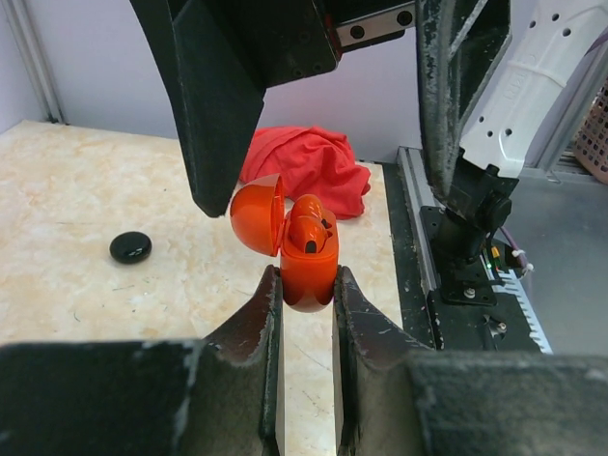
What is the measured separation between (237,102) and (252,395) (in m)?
0.122

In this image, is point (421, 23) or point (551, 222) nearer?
point (421, 23)

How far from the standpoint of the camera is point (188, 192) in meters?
0.599

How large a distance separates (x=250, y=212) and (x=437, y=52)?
71 mm

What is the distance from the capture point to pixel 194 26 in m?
0.135

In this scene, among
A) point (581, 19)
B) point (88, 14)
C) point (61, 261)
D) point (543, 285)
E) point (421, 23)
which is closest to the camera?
point (421, 23)

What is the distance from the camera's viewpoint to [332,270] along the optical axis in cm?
12.6

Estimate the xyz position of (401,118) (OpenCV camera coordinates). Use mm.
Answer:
(192, -215, 735)

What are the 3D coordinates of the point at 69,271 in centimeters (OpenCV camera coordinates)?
(-28.2, 5.3, 45.5)

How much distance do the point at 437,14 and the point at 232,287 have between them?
1.331 ft

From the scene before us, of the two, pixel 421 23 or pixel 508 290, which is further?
pixel 508 290

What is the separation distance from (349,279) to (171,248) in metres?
0.416

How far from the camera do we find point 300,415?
1.143 feet

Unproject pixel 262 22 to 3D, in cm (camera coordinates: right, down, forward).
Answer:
(-1.7, -8.4, 15.4)

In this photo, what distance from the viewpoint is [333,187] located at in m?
0.578

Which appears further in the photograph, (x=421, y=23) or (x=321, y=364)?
(x=321, y=364)

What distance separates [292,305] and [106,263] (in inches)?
16.46

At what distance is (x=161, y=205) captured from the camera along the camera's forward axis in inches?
22.41

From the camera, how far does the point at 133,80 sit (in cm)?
74.2

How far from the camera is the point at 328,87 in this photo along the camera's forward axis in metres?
0.710

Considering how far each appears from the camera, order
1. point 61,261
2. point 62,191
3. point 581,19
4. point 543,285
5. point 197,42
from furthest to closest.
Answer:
point 62,191 > point 543,285 > point 61,261 > point 581,19 > point 197,42

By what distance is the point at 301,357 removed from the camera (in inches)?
15.51

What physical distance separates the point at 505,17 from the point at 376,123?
634 millimetres
